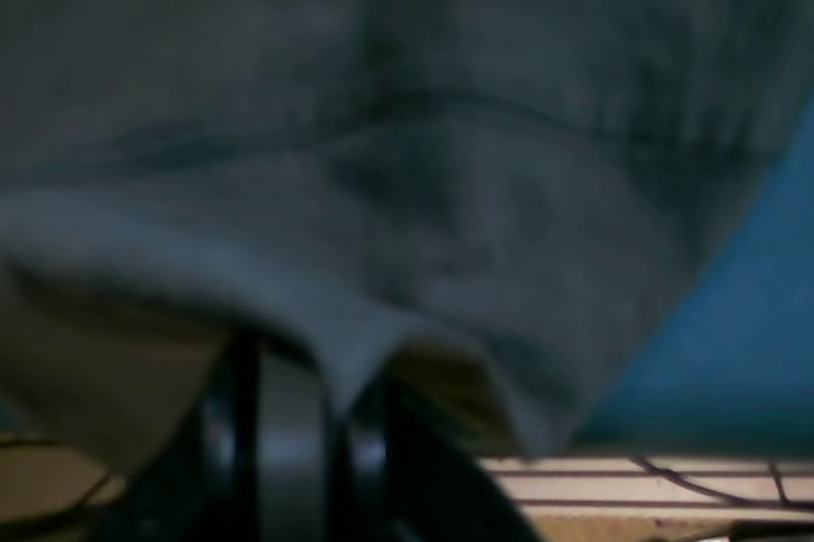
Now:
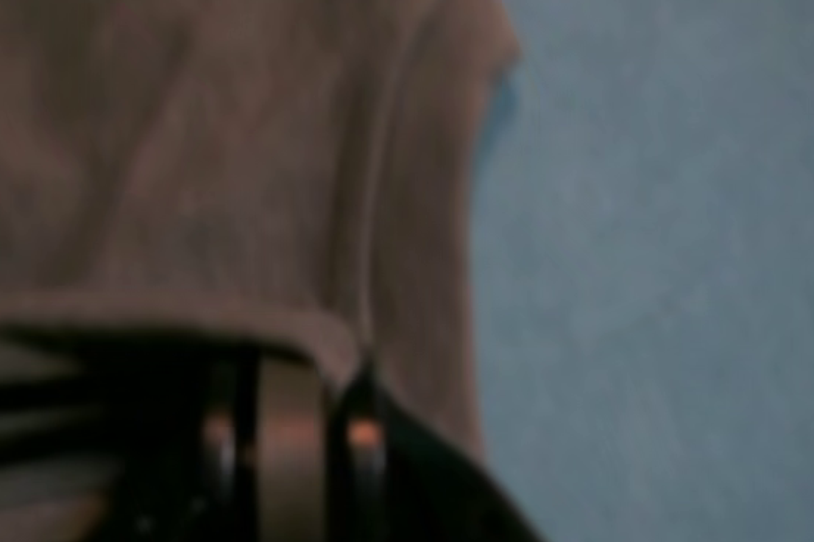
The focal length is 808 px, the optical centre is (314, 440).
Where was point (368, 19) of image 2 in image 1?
out of view
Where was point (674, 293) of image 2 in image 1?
out of view
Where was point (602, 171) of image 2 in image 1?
out of view
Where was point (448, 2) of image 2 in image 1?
out of view
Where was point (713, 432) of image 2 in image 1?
out of view
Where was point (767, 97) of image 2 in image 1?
out of view
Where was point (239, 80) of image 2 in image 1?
out of view
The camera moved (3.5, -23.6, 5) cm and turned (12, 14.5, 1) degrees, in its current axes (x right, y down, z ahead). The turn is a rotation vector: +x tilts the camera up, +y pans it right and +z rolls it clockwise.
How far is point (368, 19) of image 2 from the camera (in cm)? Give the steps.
In image 1: out of view, so can't triangulate
Depth by eye: about 15.5 cm
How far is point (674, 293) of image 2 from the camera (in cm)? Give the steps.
In image 1: out of view, so can't triangulate
Depth by eye: about 15.3 cm
